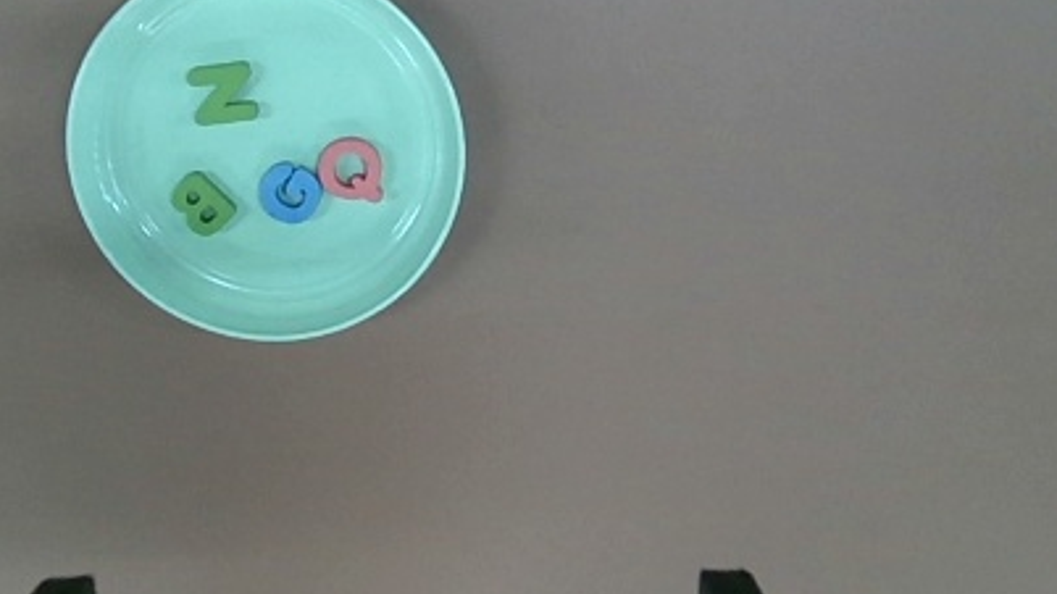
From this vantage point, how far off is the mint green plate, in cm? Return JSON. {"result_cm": 51.8}
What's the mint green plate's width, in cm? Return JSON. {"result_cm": 19.7}
